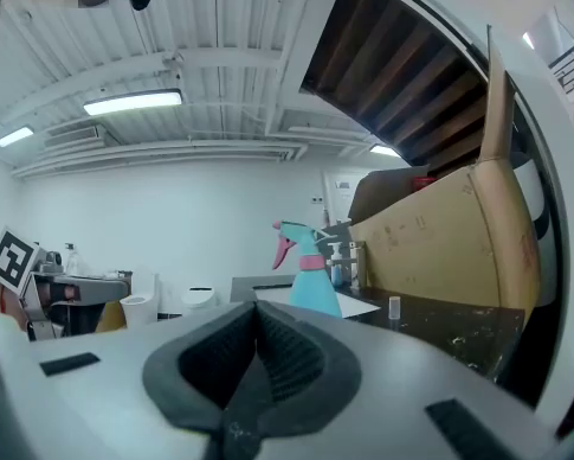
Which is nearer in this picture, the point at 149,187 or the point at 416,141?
the point at 416,141

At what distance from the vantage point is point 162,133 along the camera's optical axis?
83.87 inches

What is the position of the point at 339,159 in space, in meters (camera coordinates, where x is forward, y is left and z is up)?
(3.202, -1.004, 1.299)

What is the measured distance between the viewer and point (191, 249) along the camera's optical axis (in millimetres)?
2341

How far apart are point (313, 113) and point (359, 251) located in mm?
2283

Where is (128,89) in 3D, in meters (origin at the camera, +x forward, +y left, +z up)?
(1.192, 1.765, 1.622)

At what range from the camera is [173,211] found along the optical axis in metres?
2.324

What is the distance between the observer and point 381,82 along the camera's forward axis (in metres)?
1.326

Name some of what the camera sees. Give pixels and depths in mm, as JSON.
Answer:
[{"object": "spray bottle", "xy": [311, 274], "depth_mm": 216}]

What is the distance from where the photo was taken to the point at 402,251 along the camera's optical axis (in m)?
0.480

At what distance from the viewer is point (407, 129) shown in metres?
1.641

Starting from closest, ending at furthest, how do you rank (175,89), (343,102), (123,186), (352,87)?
(175,89) < (352,87) < (343,102) < (123,186)

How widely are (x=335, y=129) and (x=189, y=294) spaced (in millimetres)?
3008

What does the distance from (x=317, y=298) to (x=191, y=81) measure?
2371mm

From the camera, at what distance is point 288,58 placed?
121.5 cm

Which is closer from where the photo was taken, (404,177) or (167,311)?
(404,177)

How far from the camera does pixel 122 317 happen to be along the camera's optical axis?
1533 mm

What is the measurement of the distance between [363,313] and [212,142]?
2.588m
